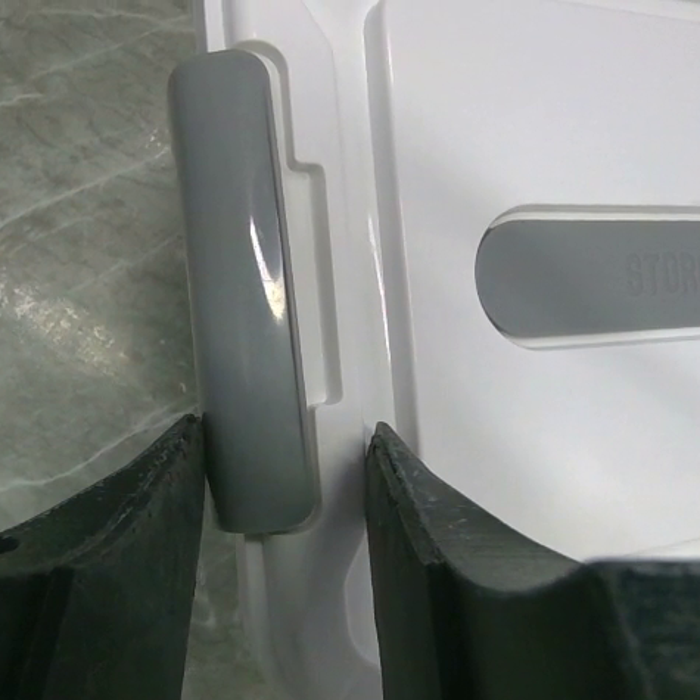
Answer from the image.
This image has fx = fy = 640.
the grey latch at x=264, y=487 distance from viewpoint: 134 millimetres.
